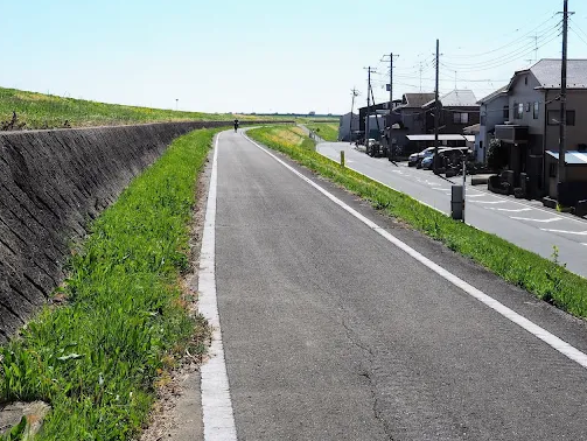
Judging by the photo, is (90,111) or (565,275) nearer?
(565,275)

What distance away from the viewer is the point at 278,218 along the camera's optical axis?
44.0 ft

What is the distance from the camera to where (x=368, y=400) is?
4.90 meters

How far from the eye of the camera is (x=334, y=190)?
18784mm

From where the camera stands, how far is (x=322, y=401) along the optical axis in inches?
192

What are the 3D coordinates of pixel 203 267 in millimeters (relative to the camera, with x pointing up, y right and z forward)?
(-617, -1175, 9146)

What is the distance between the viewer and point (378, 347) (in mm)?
6009

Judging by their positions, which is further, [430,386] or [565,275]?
[565,275]

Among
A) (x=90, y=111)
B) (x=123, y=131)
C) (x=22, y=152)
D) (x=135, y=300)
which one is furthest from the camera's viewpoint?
(x=90, y=111)

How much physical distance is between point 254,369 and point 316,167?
2169 cm

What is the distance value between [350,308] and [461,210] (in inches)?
427

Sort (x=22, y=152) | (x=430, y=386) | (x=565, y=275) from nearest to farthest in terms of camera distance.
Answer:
(x=430, y=386), (x=22, y=152), (x=565, y=275)

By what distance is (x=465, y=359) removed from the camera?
18.7 feet

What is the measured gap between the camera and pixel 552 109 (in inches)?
1589

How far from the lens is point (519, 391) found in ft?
16.6

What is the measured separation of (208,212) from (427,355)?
8.95m

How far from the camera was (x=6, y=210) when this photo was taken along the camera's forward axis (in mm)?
6700

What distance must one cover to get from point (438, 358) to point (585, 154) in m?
34.6

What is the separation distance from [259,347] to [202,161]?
75.4 ft

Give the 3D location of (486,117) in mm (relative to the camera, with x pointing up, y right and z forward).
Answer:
(7802, 14535, 52824)

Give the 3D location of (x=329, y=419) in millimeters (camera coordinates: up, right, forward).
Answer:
(-1298, 236, 4609)

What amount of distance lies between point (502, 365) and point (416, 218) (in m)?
8.16
